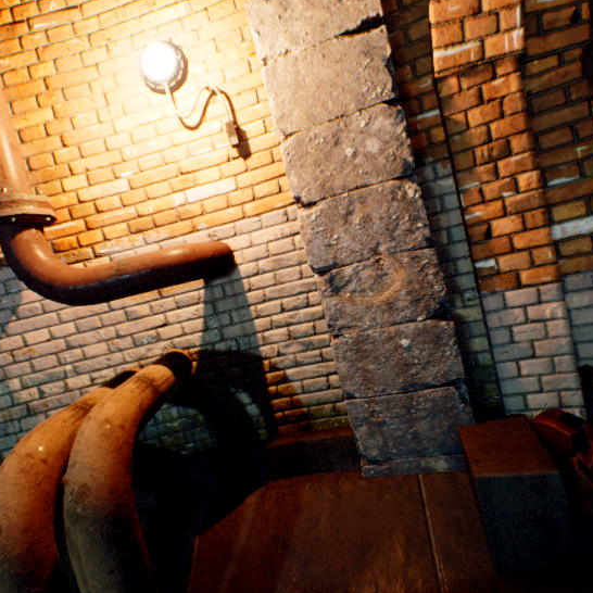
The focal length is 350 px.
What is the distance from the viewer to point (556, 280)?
1730 mm

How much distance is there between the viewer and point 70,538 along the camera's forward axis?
3.77ft

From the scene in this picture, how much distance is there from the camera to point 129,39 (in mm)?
2157

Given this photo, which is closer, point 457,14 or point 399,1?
point 457,14

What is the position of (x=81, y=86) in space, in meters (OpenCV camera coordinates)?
(-1.38, -1.35, 2.21)

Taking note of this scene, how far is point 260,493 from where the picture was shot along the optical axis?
218 cm

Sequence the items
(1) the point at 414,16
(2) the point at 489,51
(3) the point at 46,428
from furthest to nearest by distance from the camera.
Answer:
(1) the point at 414,16
(2) the point at 489,51
(3) the point at 46,428

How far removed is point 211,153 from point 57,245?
3.93 ft

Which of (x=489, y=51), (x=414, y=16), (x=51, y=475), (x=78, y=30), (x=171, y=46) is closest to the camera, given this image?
(x=51, y=475)

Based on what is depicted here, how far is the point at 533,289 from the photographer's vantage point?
1.77 meters

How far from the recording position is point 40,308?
232 centimetres

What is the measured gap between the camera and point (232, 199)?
2.20 m

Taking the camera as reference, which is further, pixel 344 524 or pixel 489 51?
pixel 344 524

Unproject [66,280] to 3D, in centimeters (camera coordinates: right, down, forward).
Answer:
(-126, -9, 190)

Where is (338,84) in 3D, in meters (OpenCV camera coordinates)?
(0.22, -1.11, 1.81)

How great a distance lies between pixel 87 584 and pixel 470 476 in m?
1.64

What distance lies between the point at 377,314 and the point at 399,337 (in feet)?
0.56

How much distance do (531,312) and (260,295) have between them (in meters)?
1.52

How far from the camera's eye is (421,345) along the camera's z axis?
1896mm

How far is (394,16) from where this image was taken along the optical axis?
1.86 metres

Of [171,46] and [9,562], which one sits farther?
[171,46]

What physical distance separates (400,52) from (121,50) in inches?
67.4

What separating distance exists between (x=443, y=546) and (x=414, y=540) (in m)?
0.14
